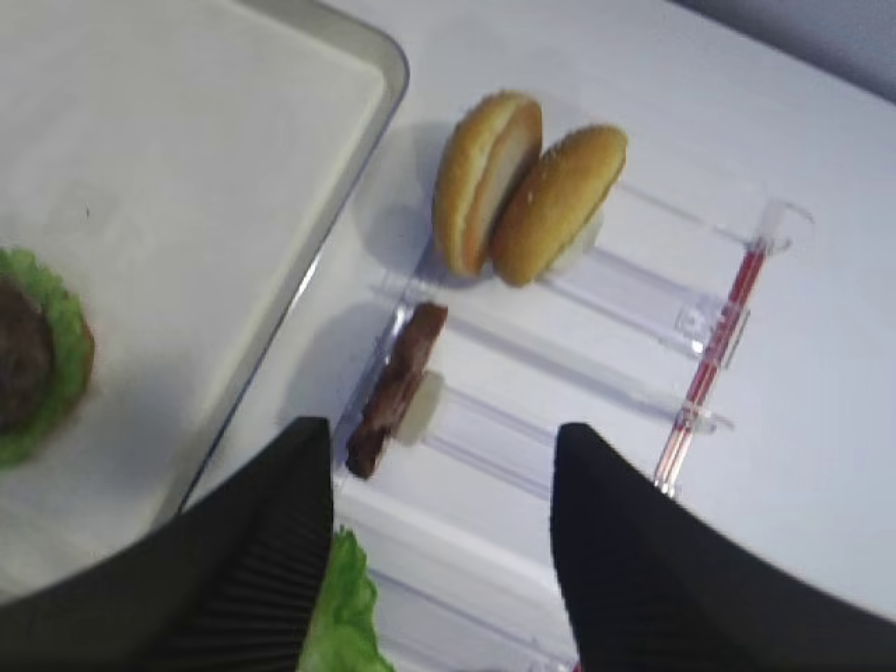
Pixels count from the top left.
Input: Tell me how far the end effector's fingertips are from the upright patty seen at (399, 385). Measure in millimeters. Number only.
Output: 162
